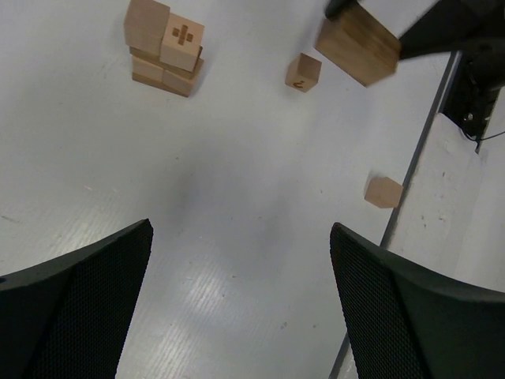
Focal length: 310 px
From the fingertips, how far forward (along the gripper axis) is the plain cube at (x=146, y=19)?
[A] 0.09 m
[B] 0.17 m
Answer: B
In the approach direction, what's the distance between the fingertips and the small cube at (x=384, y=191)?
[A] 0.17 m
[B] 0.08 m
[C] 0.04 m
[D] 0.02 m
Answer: A
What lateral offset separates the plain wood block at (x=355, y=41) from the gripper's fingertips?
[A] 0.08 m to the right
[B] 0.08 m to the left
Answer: A
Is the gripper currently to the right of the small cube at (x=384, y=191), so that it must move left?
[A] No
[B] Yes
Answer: A
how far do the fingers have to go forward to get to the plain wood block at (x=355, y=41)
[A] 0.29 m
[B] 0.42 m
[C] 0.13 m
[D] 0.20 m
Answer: C
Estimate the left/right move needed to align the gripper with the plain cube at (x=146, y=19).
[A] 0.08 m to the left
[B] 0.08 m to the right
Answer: A
